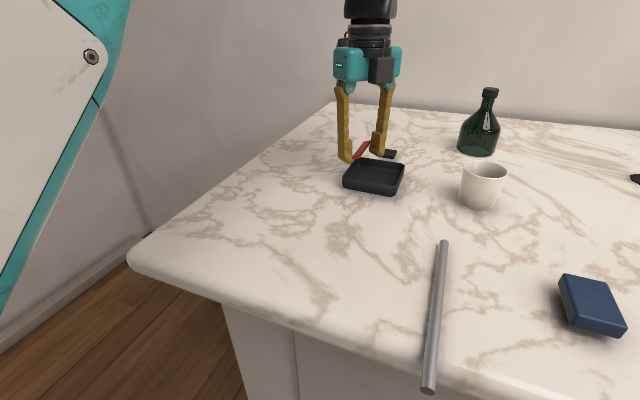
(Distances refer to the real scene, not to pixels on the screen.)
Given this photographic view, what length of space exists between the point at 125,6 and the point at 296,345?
0.527 meters

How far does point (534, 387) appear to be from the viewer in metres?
0.263

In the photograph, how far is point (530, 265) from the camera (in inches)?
15.04

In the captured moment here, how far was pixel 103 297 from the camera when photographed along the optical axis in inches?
58.29

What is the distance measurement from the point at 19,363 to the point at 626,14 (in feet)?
7.176

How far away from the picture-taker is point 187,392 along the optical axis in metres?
1.114

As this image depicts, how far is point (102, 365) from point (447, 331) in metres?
1.415

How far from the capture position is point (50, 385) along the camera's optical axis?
1141mm

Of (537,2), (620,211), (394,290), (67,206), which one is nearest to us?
(394,290)

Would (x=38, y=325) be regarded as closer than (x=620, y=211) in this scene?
No

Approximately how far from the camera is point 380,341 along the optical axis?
30.4 cm

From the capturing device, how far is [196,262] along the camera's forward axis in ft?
1.294

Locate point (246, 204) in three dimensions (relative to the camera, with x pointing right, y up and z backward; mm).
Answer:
(-120, -7, -506)

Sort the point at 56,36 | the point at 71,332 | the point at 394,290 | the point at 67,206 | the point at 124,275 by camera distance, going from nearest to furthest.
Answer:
1. the point at 56,36
2. the point at 394,290
3. the point at 71,332
4. the point at 67,206
5. the point at 124,275

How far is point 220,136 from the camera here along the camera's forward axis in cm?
129.9

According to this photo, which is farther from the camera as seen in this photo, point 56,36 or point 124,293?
point 124,293

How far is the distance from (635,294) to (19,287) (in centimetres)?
192.8

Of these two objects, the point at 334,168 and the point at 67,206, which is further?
the point at 67,206

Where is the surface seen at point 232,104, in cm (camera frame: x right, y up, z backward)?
(-33.7, 36.8, -119.3)

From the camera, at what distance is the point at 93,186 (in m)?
1.533

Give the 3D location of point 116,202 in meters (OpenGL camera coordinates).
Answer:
(-1.092, -0.013, -1.663)

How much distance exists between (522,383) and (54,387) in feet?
5.029

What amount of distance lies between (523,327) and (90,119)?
0.380 meters
